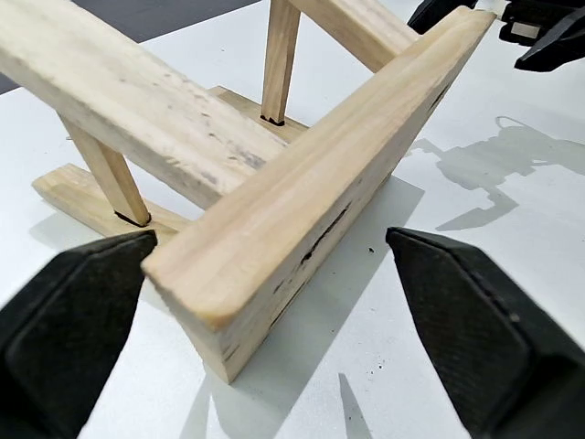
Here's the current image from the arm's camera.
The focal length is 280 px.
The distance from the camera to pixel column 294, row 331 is 178 millimetres.
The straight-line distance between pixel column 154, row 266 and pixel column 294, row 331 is 132 millimetres.
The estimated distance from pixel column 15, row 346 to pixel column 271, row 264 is 54 millimetres.
